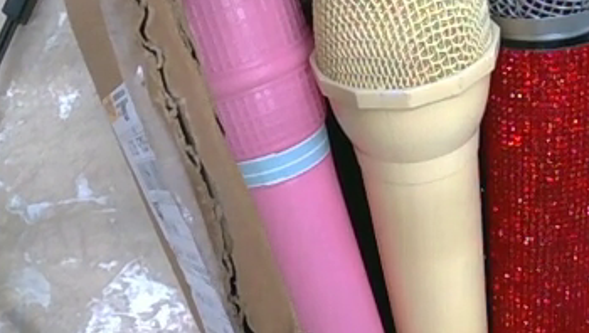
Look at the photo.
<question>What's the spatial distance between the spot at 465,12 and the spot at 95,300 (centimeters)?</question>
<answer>About 21.9 cm, straight-line.</answer>
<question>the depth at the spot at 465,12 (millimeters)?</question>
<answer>Roughly 180 mm from the viewpoint.</answer>
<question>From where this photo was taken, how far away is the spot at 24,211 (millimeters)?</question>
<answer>About 314 mm from the camera.</answer>
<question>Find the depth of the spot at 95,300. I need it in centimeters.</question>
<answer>I'd say 32.5 cm.</answer>
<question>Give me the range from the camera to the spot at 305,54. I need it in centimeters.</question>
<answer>Looks like 20.1 cm.</answer>
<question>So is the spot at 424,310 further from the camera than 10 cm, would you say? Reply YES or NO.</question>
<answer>YES.</answer>
